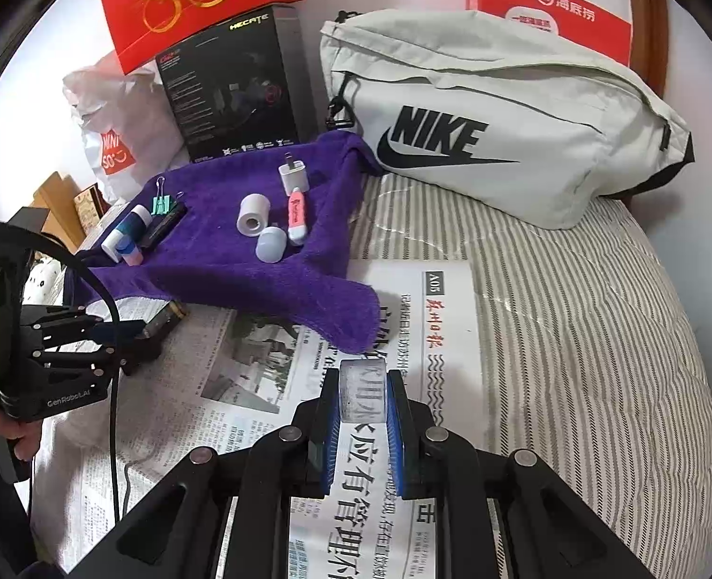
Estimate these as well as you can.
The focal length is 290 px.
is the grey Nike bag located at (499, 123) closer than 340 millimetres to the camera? yep
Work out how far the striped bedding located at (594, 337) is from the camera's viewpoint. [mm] 158 millimetres
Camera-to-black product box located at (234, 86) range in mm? 313 millimetres
